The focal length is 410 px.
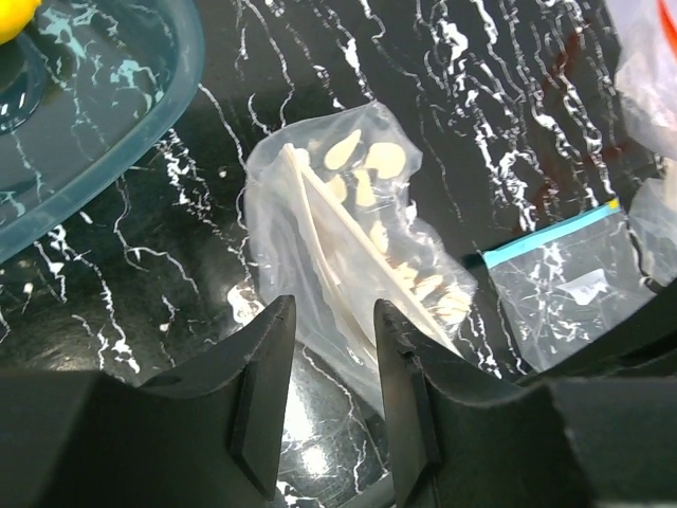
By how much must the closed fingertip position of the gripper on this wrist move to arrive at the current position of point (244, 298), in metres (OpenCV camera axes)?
(-0.073, 0.013, 0.176)

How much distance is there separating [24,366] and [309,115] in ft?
0.93

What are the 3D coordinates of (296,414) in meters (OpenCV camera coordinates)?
(-0.035, 0.126, 0.332)

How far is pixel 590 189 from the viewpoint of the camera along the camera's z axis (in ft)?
1.57

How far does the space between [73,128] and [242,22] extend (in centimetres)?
16.1

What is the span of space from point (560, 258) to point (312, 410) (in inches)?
12.35

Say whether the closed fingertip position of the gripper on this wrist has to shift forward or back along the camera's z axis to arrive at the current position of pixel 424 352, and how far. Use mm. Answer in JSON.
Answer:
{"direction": "back", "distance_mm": 55}

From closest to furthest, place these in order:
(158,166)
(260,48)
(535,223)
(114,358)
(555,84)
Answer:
(114,358) → (158,166) → (260,48) → (535,223) → (555,84)

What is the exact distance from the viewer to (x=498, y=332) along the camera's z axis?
41.2cm

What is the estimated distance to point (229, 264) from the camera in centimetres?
32.4

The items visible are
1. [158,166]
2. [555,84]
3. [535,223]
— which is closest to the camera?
[158,166]

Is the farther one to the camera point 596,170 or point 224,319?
point 596,170

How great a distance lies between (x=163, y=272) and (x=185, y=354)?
6.3 cm

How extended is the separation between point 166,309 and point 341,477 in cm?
19.7

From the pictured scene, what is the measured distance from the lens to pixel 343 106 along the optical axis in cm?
37.3

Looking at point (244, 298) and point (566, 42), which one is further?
point (566, 42)

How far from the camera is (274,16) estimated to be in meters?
0.36

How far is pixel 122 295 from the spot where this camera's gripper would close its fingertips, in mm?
212

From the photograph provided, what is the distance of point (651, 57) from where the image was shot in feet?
1.45

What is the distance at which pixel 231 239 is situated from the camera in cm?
32.6

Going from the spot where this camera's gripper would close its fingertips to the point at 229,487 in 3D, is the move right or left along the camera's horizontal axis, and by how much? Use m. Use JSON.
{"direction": "left", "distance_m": 0.018}

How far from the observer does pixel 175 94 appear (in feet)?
1.04

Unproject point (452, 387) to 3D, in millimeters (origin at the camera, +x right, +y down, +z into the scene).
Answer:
(20, 23, 72)

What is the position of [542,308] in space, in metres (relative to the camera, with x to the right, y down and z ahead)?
(0.214, 0.054, 0.435)

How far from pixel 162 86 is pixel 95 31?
5.8cm

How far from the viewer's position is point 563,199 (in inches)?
18.18

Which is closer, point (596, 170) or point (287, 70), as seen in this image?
point (287, 70)
